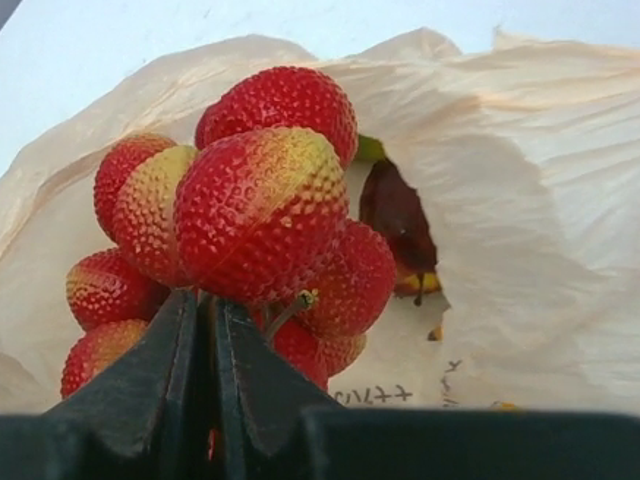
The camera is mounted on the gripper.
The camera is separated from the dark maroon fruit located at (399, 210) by 15.1 in.
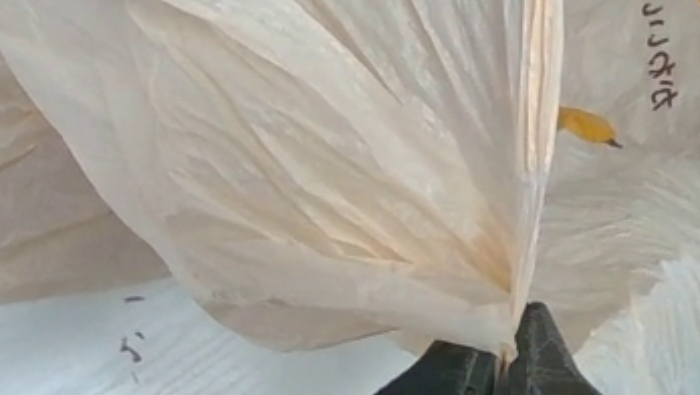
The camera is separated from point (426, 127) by 5.3 in.
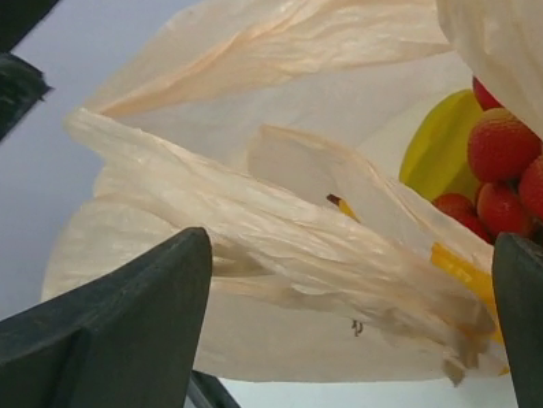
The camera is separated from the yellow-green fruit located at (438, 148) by 13.7 in.
